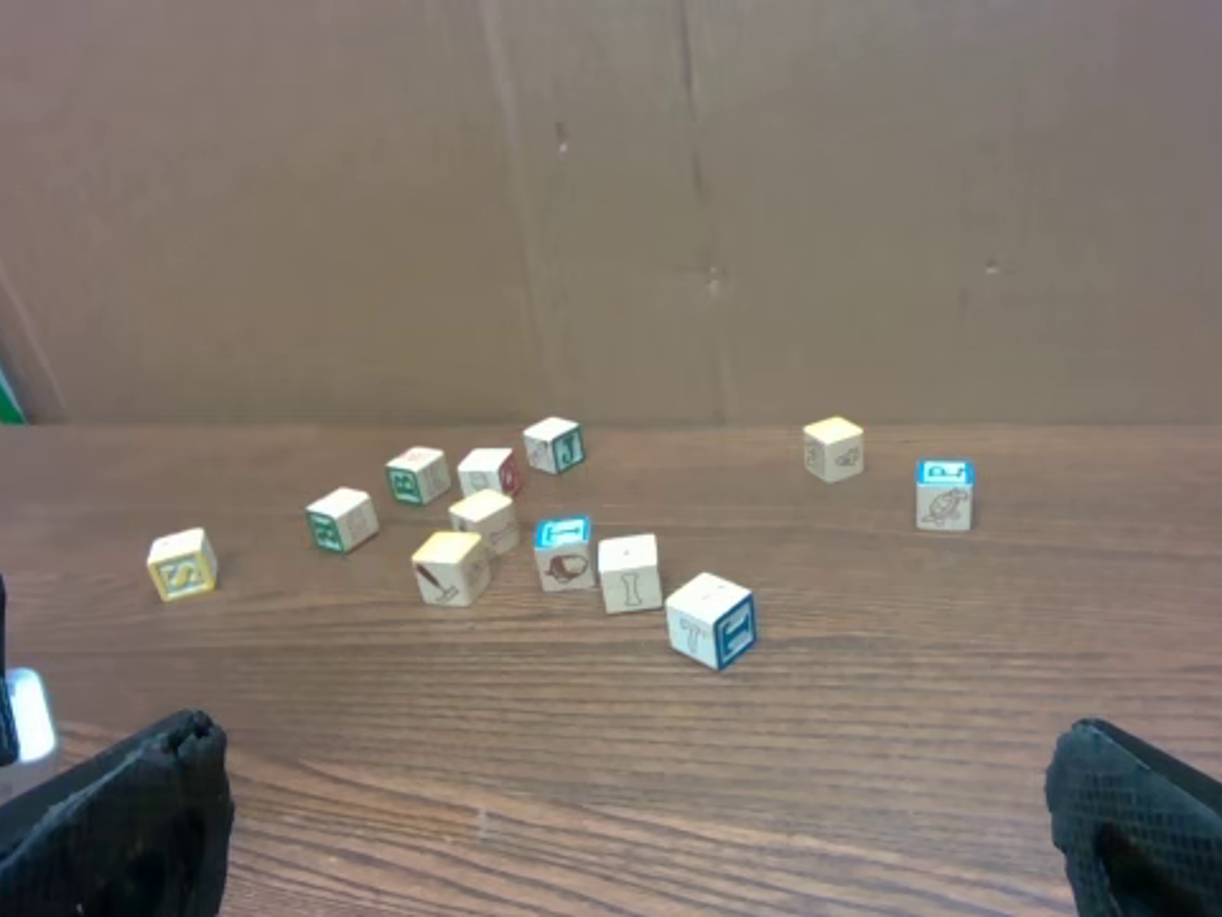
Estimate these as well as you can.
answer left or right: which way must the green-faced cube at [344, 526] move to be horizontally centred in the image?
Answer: Right
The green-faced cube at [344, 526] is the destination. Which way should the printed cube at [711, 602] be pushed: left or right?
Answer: Left
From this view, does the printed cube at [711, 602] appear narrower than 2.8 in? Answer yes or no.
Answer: Yes
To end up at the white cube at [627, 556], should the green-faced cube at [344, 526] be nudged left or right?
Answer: Right
